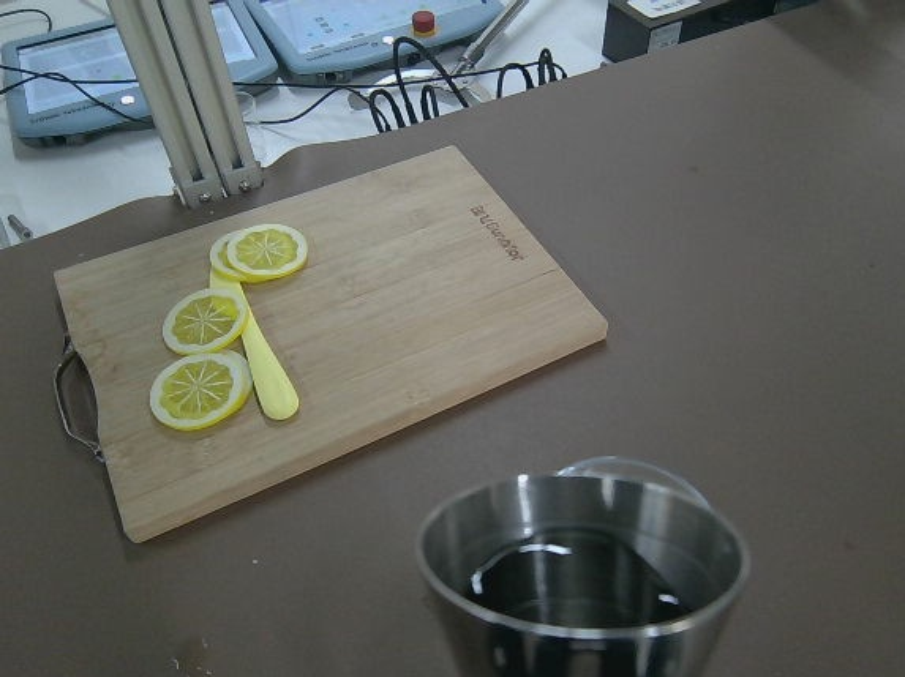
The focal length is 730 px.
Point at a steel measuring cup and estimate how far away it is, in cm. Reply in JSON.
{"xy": [582, 646], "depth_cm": 19.3}
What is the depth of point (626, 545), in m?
0.25
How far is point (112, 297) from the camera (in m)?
0.52
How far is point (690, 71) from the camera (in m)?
0.75
